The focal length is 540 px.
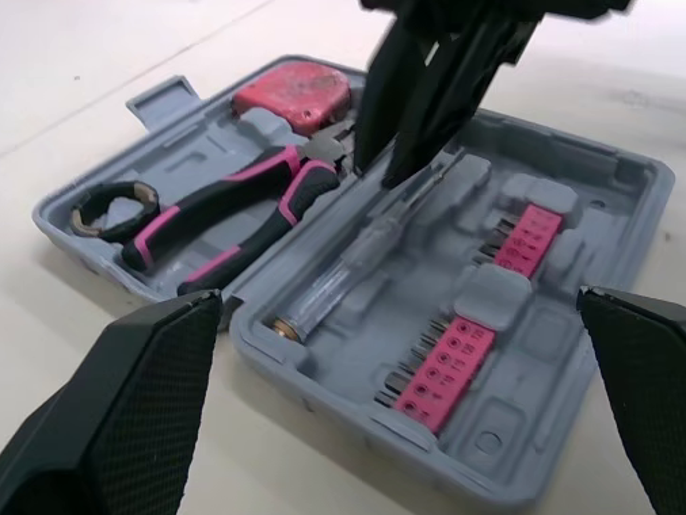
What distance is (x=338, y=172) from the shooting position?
26.8 cm

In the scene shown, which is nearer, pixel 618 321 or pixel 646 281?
pixel 618 321

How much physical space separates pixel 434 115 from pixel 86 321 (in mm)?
158

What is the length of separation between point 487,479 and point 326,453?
0.171 ft

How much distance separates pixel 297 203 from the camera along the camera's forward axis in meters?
0.246

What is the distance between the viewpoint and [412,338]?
193mm

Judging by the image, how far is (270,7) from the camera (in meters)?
0.463

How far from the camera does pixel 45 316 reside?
8.71 inches

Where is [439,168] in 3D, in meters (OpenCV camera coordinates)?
(0.047, -0.043, 0.259)

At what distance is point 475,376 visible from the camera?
0.177 meters

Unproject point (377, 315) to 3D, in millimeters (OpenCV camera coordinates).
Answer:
(13, 22, 201)

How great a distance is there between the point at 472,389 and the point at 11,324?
0.184 metres

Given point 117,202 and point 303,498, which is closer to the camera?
point 303,498

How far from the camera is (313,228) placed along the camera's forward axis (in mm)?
233

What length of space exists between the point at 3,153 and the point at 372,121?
24.4 centimetres

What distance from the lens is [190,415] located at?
0.086 m

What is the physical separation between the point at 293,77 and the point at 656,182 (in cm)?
21.3

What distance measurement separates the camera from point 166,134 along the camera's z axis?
29.6cm

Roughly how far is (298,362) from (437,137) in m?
0.093

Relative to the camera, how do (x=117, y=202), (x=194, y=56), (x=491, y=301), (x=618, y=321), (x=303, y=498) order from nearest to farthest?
(x=618, y=321)
(x=303, y=498)
(x=491, y=301)
(x=117, y=202)
(x=194, y=56)

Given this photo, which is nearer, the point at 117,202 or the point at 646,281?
the point at 646,281

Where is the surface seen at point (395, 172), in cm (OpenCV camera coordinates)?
(1.8, -3.1, 19.2)

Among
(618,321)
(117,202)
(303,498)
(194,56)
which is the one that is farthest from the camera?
(194,56)
